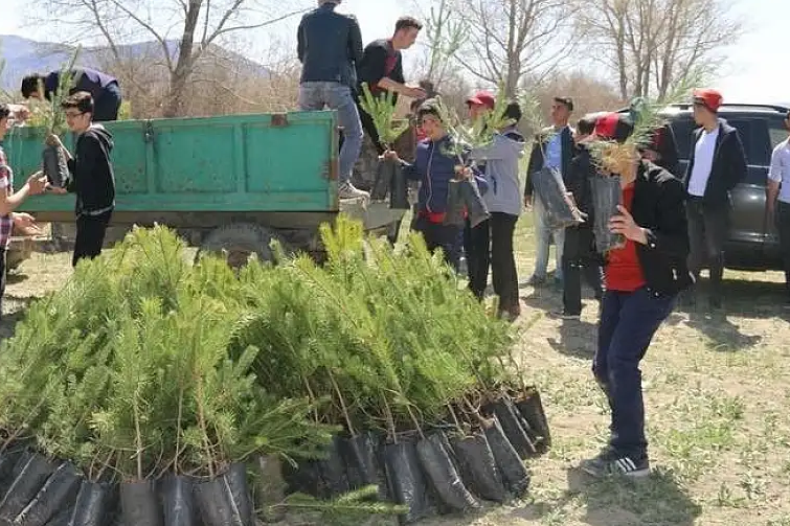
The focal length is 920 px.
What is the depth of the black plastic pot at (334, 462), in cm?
349.4
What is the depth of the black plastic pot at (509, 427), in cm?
394.7
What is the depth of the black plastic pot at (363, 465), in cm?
348.6
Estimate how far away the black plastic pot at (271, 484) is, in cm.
341.8
